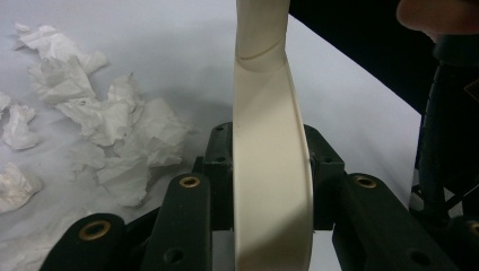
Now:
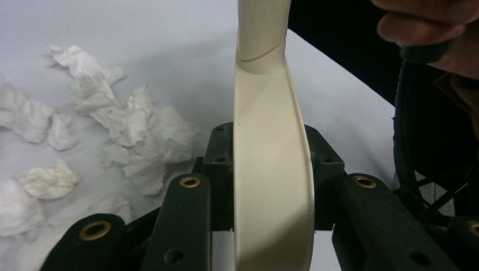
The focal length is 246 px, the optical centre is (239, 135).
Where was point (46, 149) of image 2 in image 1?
[2, 148]
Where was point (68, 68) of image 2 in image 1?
[37, 51]
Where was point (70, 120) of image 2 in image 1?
[34, 113]
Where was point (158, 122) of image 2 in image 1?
[144, 117]
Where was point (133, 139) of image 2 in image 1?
[112, 137]
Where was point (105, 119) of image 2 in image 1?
[76, 112]
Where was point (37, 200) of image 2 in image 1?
out of view
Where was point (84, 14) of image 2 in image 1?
out of view
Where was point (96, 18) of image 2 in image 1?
out of view
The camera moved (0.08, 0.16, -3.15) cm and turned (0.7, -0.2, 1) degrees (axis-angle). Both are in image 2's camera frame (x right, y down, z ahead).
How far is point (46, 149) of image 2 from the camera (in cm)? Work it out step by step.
Same point in image 1: (2, 148)
Lens distortion: small
With the camera's turn undone = (2, 148) rotated by (-0.7, 0.2, -1) degrees = (4, 155)
Disparity in x = 4 - 46 = -42 px
Pixels from centre = 4 - 239 = -235 px
Depth = (focal length * move right - pixels from centre * move ahead) / disparity = (246 * 0.08 - (-235) * (-3.15)) / (-42) = (19.68 - 740.25) / (-42) = -720.57 / (-42) = 17.2 cm
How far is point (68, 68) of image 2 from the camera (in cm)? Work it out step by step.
Same point in image 1: (37, 51)
Lens distortion: small
With the camera's turn undone = (37, 51) rotated by (-0.7, 0.2, -1) degrees = (38, 58)
Disparity in x = 38 - 68 = -30 px
Pixels from centre = 38 - 239 = -201 px
Depth = (focal length * move right - pixels from centre * move ahead) / disparity = (246 * 0.08 - (-201) * (-3.15)) / (-30) = (19.68 - 633.15) / (-30) = -613.47 / (-30) = 20.4 cm
